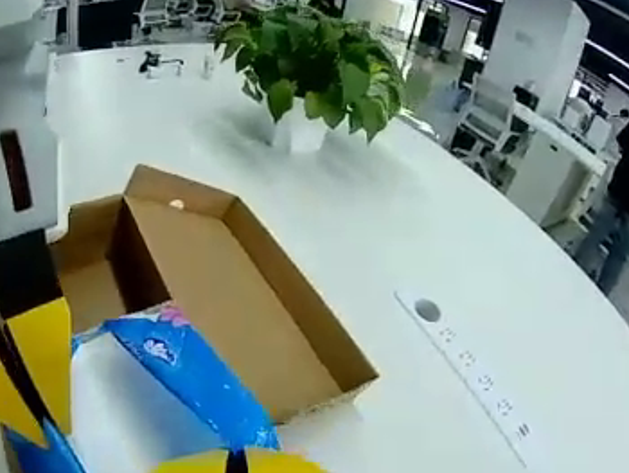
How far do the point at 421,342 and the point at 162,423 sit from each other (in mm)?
388

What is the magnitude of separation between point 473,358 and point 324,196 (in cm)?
36.2

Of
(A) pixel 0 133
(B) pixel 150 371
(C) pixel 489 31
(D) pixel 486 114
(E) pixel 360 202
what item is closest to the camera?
(A) pixel 0 133

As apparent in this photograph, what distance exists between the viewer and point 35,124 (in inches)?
3.56

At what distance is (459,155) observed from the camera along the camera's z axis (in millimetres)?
3580

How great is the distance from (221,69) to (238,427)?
134.7 centimetres

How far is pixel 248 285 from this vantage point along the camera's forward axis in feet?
1.321

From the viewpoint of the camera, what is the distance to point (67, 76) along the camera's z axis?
1001 mm

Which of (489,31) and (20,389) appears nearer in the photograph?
(20,389)

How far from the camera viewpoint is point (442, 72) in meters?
5.062

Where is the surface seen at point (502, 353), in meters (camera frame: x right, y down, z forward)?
(0.275, 0.152, 0.474)

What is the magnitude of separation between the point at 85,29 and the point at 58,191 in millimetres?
2843

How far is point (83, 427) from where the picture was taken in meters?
0.100

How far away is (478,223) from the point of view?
75.8 centimetres

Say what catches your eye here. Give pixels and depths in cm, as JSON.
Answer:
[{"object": "potted green plant", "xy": [310, 60], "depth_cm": 61.6}, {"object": "white table", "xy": [486, 472], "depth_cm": 32.3}, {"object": "pack", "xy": [141, 400], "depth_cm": 11.9}, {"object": "open brown shoe box", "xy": [216, 279], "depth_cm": 36.8}, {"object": "socket strip", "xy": [466, 371], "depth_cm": 43.0}]

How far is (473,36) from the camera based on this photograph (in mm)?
4908

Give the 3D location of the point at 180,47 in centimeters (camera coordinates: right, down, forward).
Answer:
(-55.6, -87.8, 149.4)

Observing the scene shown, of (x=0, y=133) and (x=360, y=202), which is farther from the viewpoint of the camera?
(x=360, y=202)
